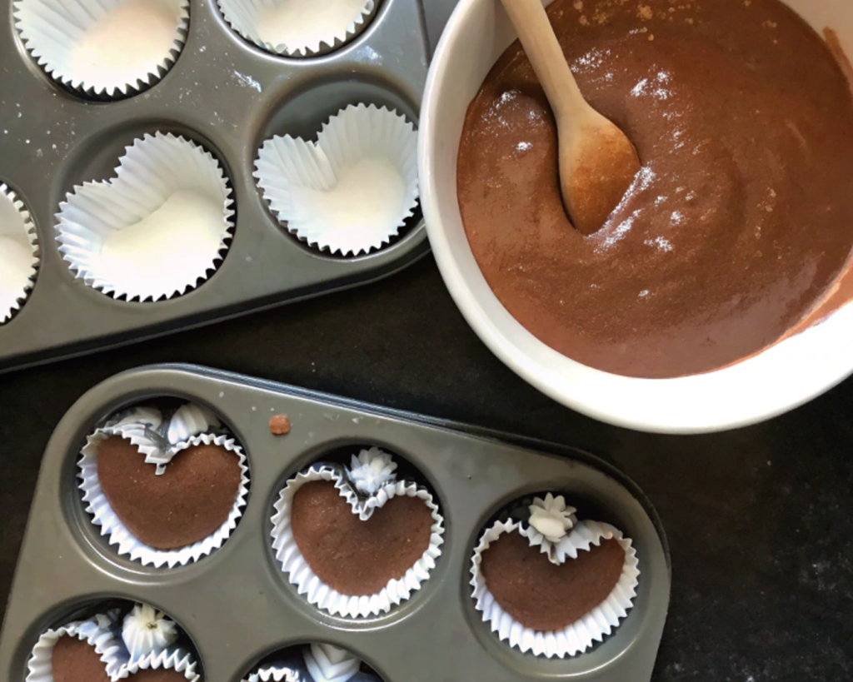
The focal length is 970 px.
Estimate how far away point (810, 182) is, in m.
0.300
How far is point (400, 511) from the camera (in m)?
0.383
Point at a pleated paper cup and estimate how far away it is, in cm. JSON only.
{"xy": [150, 221], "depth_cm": 40.3}
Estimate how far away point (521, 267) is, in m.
0.300
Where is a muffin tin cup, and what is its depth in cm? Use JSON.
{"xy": [374, 503], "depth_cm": 37.6}
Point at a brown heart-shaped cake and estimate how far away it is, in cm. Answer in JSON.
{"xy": [548, 581], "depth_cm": 38.1}
